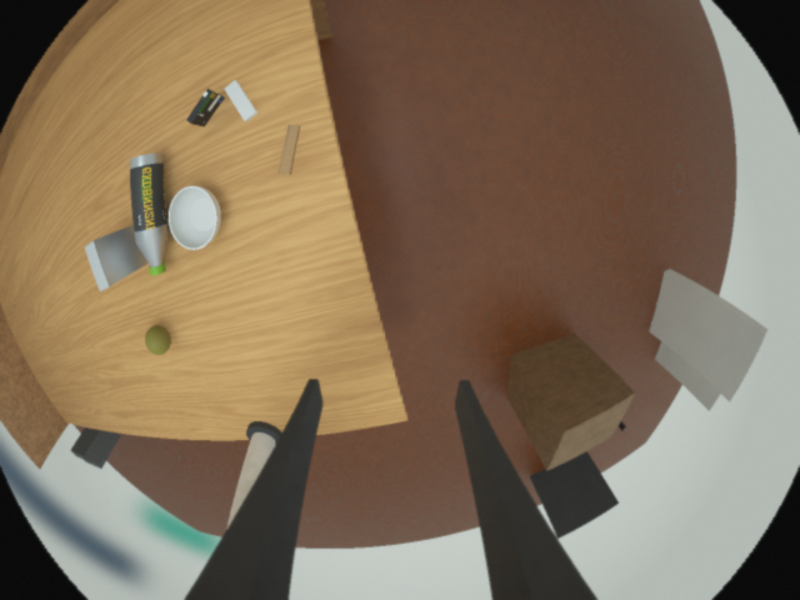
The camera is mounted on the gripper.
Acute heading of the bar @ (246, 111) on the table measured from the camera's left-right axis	60°
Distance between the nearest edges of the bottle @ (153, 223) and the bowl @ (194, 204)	20 mm
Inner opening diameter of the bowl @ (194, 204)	86 mm
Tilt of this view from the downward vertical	26°
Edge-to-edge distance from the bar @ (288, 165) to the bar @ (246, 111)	53 mm
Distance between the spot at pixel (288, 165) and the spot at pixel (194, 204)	162 mm
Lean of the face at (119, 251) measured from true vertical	0°
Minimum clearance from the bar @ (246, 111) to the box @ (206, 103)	8 mm
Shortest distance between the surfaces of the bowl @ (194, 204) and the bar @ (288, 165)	95 mm
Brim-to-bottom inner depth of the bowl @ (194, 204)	32 mm
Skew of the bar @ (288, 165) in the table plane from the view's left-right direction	77°
